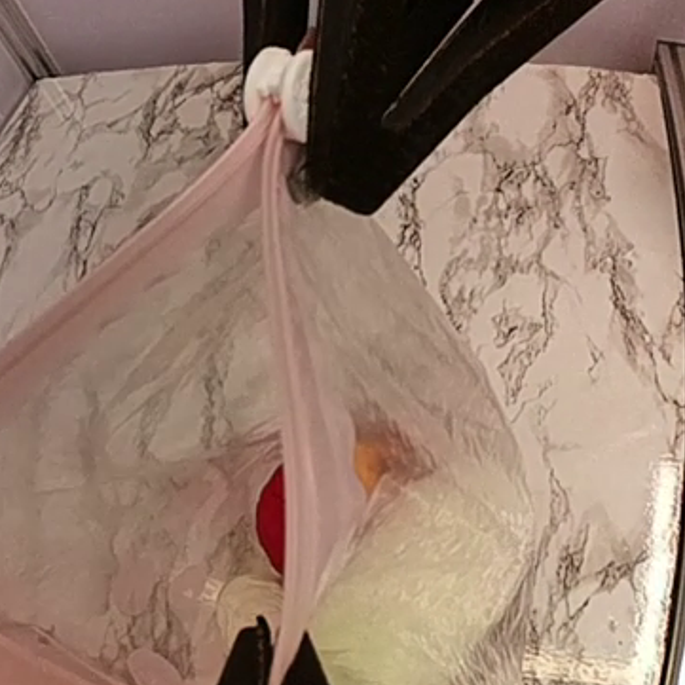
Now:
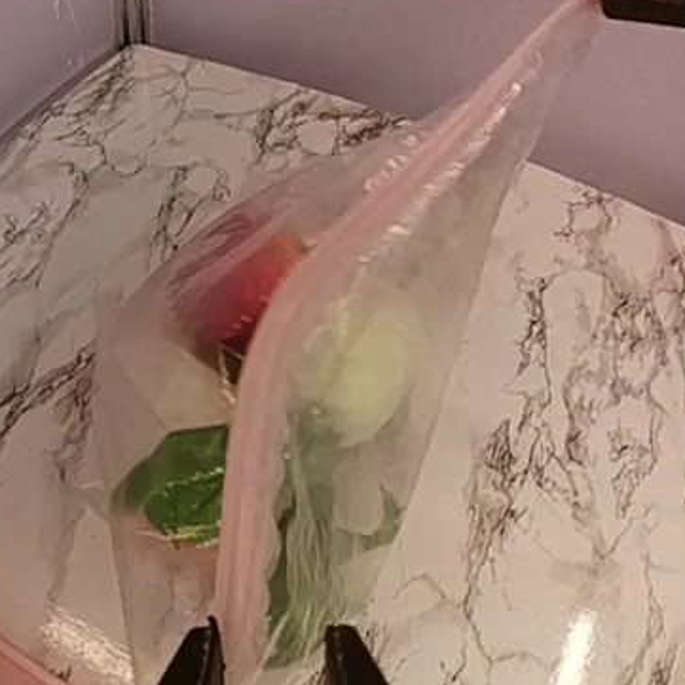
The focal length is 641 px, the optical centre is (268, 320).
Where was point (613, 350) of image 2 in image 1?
[497, 228]
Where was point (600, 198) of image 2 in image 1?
hidden
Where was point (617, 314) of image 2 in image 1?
[501, 188]
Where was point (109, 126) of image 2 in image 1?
[25, 169]
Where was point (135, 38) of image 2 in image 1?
[40, 74]
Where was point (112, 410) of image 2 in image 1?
[46, 419]
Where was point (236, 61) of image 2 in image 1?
[128, 60]
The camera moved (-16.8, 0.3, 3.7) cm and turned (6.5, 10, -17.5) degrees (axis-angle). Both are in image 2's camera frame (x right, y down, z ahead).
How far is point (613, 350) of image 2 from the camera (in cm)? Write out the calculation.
Same point in image 1: (497, 228)
Lens distortion: too large to triangulate
Depth by eye ~ 43.7 cm
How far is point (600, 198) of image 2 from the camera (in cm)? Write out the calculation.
Same point in image 1: hidden, so can't triangulate
Depth by eye ~ 55.1 cm
